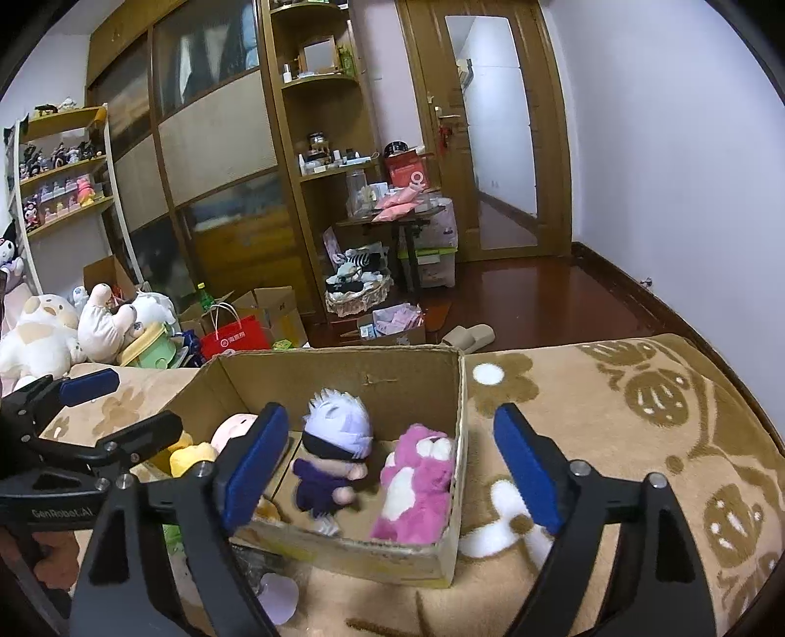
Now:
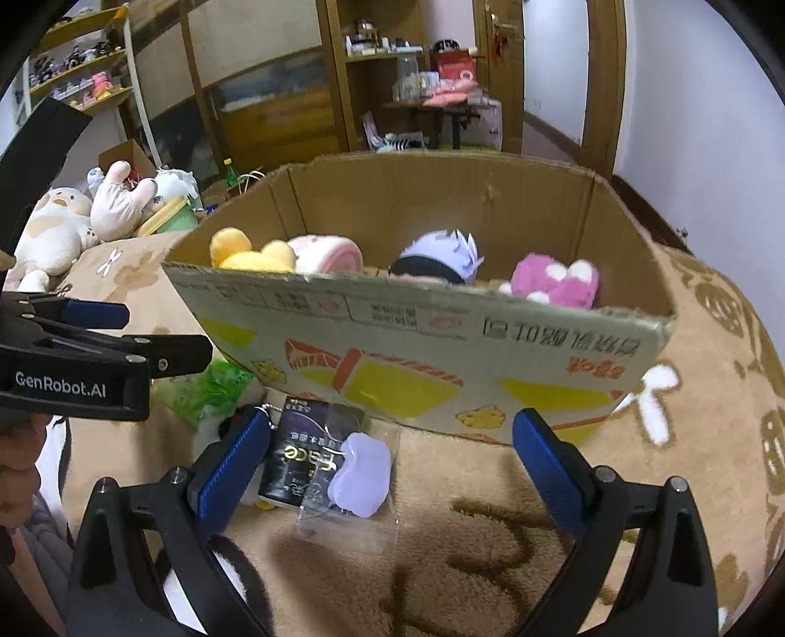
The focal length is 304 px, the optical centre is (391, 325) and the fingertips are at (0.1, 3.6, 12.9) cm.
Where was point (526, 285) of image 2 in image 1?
[401, 461]
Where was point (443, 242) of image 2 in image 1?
[332, 421]
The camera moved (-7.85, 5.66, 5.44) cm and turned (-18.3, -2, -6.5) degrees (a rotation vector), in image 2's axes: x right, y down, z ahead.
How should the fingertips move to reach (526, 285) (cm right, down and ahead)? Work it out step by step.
Same point in image 1: (401, 461)
Lens distortion: too large to triangulate
Depth by eye ~ 18.1 cm
Right of the camera ~ 8.7 cm
Down from the camera ~ -2.6 cm
Offset = (right, down, depth) - fingertips = (8.7, -2.6, 18.1) - (0.1, 3.6, 12.9) = (8.6, -6.2, 5.2) cm
Would the fingertips close on that exact spot? no
